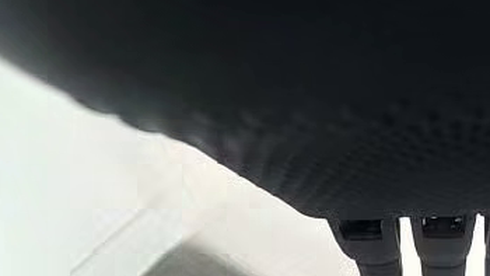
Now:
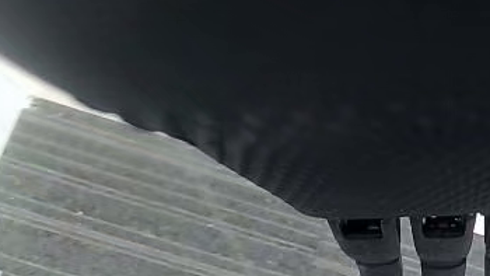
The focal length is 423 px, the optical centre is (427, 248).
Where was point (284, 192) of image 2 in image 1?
on the gripper
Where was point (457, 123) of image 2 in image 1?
on the gripper
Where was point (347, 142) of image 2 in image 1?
on the gripper
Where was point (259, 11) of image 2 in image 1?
on the gripper
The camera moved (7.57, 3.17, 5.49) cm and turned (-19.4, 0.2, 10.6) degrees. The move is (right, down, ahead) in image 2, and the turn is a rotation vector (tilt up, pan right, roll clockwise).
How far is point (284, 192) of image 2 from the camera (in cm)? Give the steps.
Match in image 1: it moves with the camera, so can't triangulate
Depth by eye ≈ 8.3 cm
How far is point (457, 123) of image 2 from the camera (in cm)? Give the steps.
Match in image 1: it moves with the camera, so can't triangulate
Depth by eye ≈ 6.2 cm
